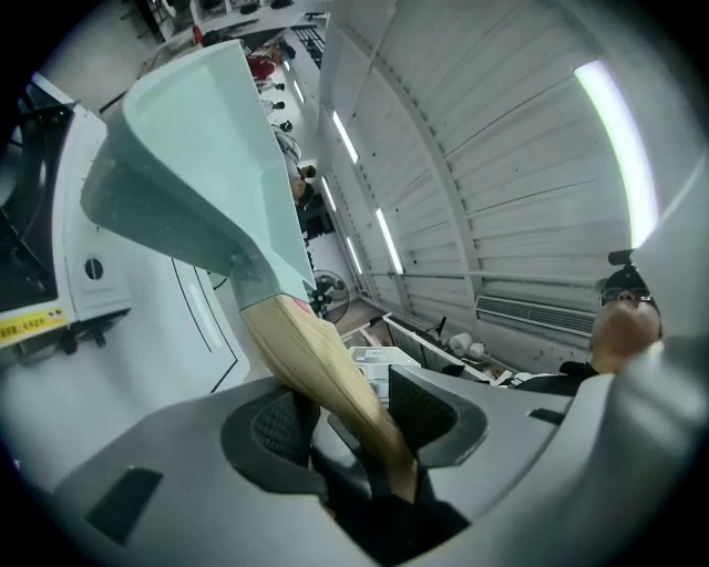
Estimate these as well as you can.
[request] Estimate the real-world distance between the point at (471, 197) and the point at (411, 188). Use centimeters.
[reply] 105.2 cm
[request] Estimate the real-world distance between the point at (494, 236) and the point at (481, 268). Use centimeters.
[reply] 45.7 cm
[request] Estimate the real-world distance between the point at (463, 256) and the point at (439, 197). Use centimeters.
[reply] 85.7 cm
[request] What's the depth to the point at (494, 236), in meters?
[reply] 1.440 m
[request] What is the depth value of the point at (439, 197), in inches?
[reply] 75.8 in
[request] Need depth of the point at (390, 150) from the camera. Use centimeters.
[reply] 224.9 cm
